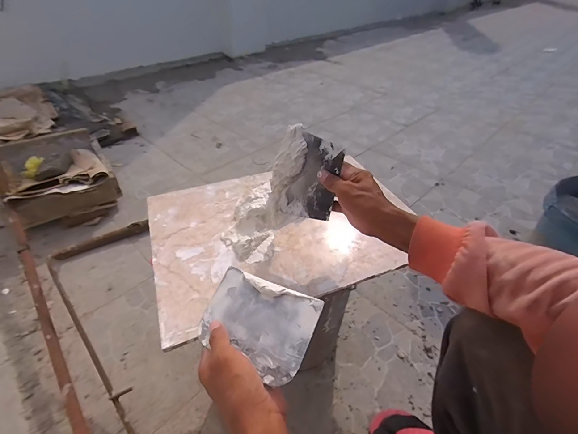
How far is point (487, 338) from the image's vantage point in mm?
339

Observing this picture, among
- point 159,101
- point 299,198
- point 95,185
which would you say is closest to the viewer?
point 299,198

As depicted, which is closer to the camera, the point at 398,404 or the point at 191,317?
the point at 191,317

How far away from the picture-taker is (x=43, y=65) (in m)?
2.03

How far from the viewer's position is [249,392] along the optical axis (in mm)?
290

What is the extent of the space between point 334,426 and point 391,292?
40.6 centimetres

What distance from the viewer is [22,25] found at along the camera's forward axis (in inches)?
74.36

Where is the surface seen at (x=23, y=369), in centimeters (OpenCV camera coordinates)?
(-63.0, 36.2, 74.4)

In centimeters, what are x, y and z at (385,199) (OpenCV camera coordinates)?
(13.1, -2.4, 42.6)

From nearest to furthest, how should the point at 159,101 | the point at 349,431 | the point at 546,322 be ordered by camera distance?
the point at 546,322 → the point at 349,431 → the point at 159,101

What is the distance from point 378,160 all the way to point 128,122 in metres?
1.32

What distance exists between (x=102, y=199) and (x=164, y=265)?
784 millimetres

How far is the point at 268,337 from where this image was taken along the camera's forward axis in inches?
13.18

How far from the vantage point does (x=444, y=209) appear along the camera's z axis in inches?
50.44

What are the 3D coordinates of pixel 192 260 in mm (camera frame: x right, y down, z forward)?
(-165, 74, 536)

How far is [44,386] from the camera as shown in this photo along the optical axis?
2.376 ft

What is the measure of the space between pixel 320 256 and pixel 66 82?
7.434 ft

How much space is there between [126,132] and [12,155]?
51.5 cm

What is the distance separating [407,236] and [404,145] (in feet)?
4.59

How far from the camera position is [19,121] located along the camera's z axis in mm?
1567

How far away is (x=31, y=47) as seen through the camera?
1955 millimetres

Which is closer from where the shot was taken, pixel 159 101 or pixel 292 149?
pixel 292 149
